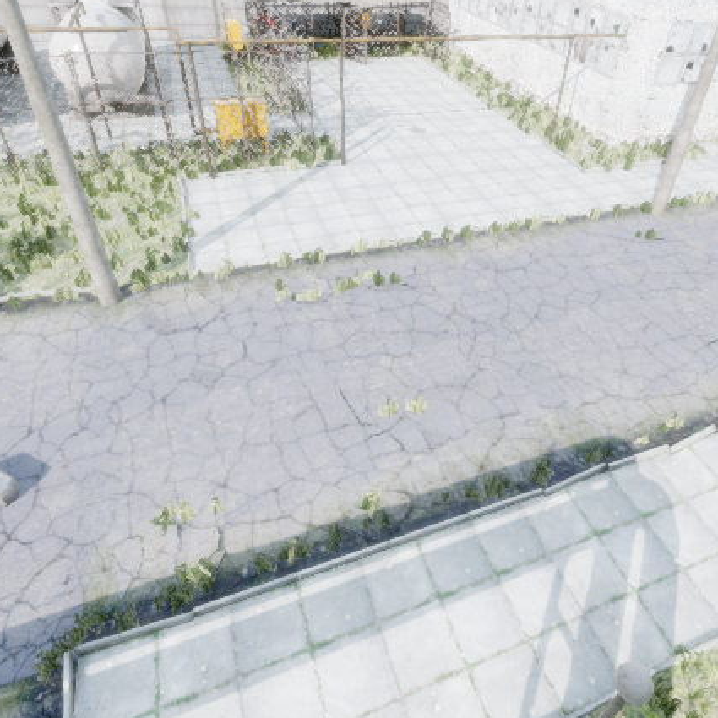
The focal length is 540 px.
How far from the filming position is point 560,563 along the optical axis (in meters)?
9.15

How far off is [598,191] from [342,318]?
1204 cm

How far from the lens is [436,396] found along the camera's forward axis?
38.8 feet

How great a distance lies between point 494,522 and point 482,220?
35.4 ft

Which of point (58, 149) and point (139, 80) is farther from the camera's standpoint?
point (139, 80)

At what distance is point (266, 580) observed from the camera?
921 cm

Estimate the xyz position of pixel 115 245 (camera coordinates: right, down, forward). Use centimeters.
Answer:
(-681, -333, 1603)

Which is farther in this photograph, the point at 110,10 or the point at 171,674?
the point at 110,10

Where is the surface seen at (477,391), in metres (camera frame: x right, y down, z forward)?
(2.66, 0.66, 11.91)

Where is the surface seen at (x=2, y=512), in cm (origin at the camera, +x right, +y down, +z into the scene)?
(-584, 245, 1024)

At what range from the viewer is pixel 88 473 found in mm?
10724

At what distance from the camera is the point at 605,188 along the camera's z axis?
19175 millimetres

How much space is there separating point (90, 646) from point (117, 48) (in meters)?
20.4

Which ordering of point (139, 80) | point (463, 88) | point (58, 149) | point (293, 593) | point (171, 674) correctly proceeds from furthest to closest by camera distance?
1. point (463, 88)
2. point (139, 80)
3. point (58, 149)
4. point (293, 593)
5. point (171, 674)

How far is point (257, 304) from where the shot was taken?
14177mm

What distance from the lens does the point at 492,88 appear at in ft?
91.3

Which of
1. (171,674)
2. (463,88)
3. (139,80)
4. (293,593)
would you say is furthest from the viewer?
(463,88)

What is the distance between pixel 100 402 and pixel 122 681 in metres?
5.38

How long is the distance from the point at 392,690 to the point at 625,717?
3121 millimetres

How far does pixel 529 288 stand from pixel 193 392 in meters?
9.01

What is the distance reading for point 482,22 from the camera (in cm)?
2951

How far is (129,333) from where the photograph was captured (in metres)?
13.4
